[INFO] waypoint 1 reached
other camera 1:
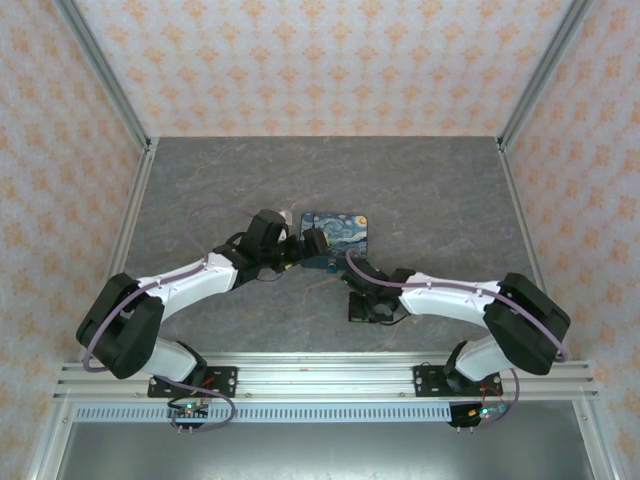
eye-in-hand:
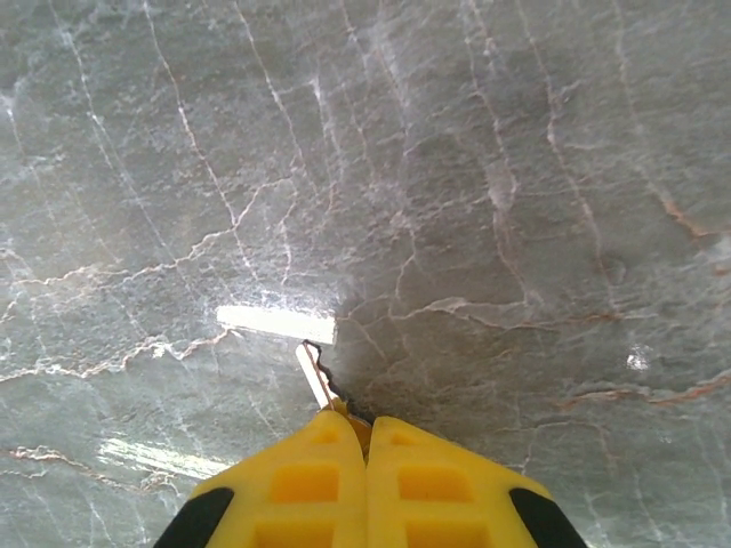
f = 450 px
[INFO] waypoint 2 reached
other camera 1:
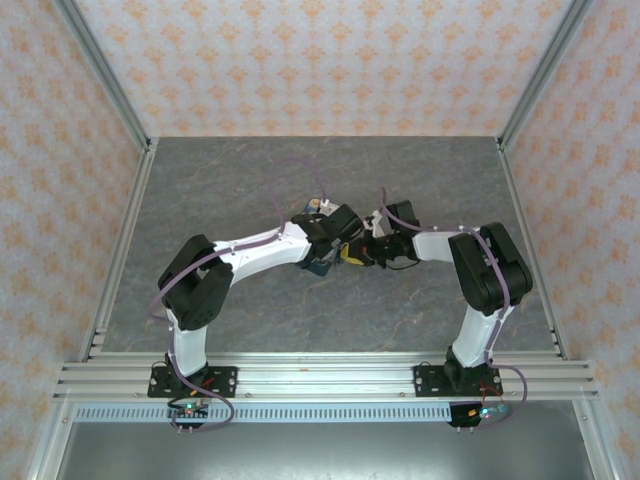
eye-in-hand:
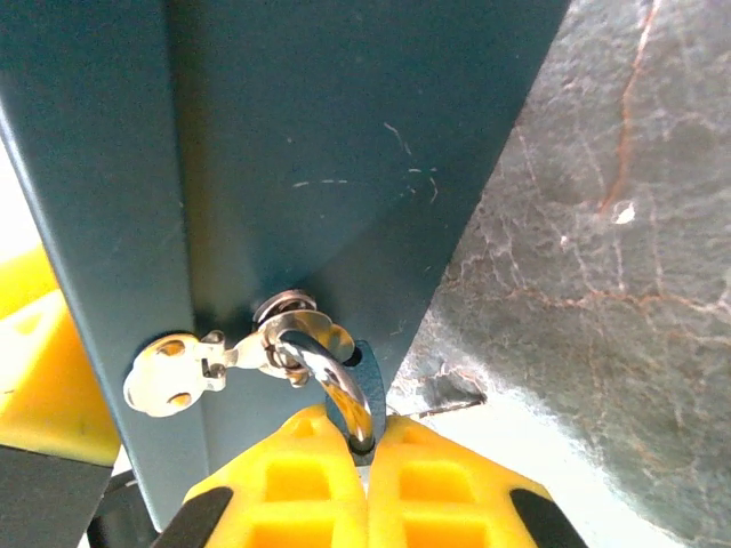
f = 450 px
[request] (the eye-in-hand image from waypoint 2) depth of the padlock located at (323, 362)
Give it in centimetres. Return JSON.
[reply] {"answer_cm": 8.1}
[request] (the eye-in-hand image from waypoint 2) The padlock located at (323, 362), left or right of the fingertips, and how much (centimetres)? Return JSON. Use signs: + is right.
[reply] {"right_cm": -0.9}
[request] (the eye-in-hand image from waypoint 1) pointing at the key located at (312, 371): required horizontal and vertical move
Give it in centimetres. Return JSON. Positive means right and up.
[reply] {"right_cm": -1.2, "up_cm": 1.3}
